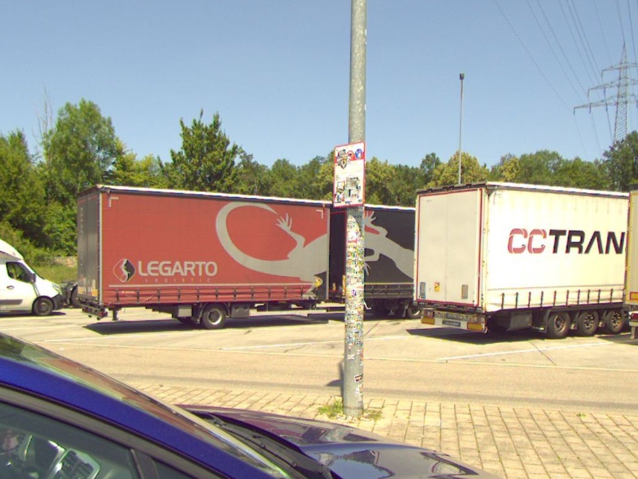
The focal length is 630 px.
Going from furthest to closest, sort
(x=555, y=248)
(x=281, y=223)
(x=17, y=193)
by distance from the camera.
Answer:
(x=17, y=193) > (x=281, y=223) > (x=555, y=248)

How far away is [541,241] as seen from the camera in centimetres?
1755

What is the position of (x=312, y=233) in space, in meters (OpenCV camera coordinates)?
(-0.28, -0.18, 20.90)

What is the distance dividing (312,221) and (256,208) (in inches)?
88.0

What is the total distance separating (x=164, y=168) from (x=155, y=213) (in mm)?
28973

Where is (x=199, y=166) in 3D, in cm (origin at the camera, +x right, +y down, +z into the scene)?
(-839, -482, 4359)

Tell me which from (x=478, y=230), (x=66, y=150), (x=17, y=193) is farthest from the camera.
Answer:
(x=66, y=150)

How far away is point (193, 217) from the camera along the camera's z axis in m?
18.4

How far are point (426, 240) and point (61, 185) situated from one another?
111ft

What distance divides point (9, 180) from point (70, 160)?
16.1 ft

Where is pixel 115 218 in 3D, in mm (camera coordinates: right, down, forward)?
(-5707, -555, 17153)

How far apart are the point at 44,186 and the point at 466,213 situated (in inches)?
1424

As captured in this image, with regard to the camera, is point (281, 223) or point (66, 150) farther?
point (66, 150)

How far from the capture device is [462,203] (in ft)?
54.6

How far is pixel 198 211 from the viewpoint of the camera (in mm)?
18638

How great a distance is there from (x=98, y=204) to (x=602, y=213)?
14.5 meters

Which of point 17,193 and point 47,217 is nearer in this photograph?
point 17,193

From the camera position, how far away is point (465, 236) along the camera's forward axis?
16.6 meters

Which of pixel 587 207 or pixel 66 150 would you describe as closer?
pixel 587 207

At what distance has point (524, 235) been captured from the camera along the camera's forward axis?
17130 mm

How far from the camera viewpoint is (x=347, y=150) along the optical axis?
259 inches

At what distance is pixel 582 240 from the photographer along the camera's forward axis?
60.6 feet

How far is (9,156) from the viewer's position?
36503mm
